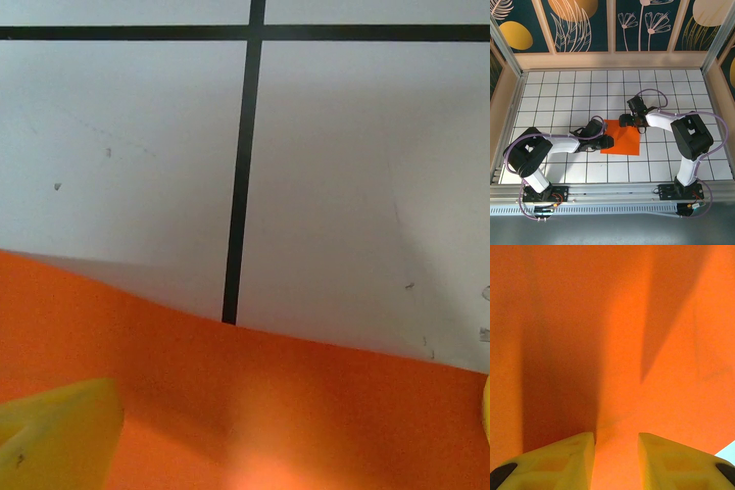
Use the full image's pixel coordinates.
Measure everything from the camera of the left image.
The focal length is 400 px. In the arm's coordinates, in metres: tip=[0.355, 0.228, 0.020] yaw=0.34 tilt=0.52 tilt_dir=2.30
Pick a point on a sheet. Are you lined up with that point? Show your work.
Sheet: at (169, 347)
Where the gripper would land: (306, 385)
Offset right in the picture ≈ -0.038 m
Offset up in the picture ≈ 0.009 m
Picture right, in the arm's axes = (cos(yaw), sin(yaw)) = (cos(0.34), sin(0.34)) = (0.943, 0.333)
Picture up, in the arm's axes = (-sin(yaw), cos(yaw)) = (-0.333, 0.943)
Move = offset right * picture right + offset up * picture up = -0.038 * (0.943, 0.333) + 0.009 * (-0.333, 0.943) = (-0.039, -0.004) m
Target = tip + move = (0.355, 0.228) + (-0.039, -0.004) = (0.316, 0.224) m
Length of the move = sqrt((-0.039)^2 + (-0.004)^2) = 0.039 m
Lined up (within 0.02 m)? 0.039 >= 0.02, so no
